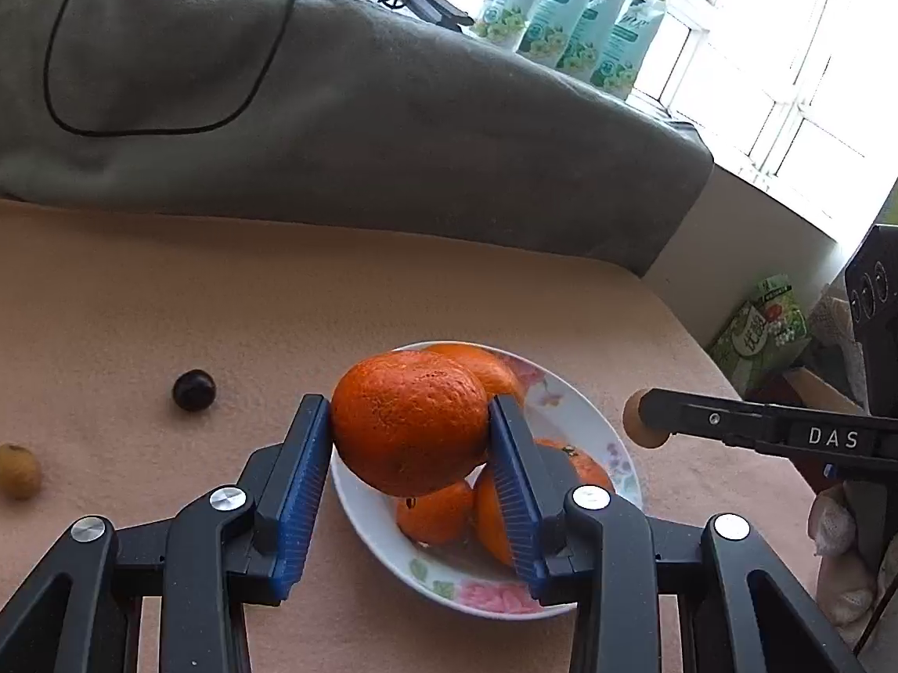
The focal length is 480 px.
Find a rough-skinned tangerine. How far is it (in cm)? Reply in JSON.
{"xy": [409, 423], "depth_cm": 10.4}
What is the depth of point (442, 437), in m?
0.105
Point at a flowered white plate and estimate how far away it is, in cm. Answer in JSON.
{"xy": [578, 405], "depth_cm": 29.5}
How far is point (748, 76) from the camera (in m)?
1.274
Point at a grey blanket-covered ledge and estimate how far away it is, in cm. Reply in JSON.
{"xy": [301, 106], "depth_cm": 31.3}
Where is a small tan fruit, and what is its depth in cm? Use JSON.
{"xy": [16, 471], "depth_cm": 14.7}
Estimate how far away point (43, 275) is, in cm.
25.6
